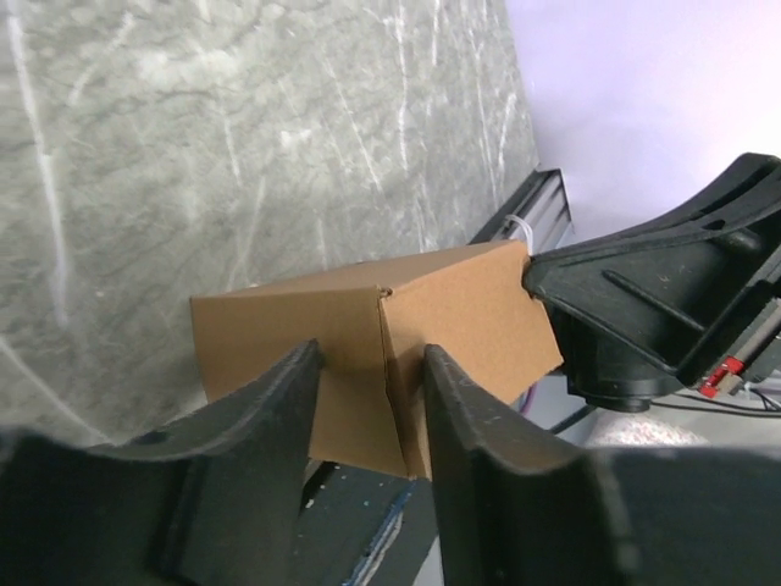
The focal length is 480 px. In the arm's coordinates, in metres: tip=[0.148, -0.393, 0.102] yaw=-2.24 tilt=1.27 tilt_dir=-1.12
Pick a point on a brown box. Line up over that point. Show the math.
Brown box: pixel (372, 314)
Spot straight below the gripper: (369, 352)
Offset right in the image ≈ -0.009 m
Offset up in the image ≈ 0.011 m
Image right, in the arm's axes = (cos(yaw), sin(yaw)) = (cos(-2.24), sin(-2.24)) = (-0.620, -0.784)
Image up, in the arm's axes = (-sin(yaw), cos(yaw)) = (0.784, -0.620)
Move = offset right × image right + offset up × image up = -0.009 × (-0.620, -0.784) + 0.011 × (0.784, -0.620) = (0.014, 0.000) m
New position = tip + move = (0.148, -0.393) + (0.014, 0.000) = (0.162, -0.393) m
Distance to move = √(0.014² + 0.000²) = 0.014 m
Lined up before the move (within 0.02 m)? 0.014 < 0.02, so yes
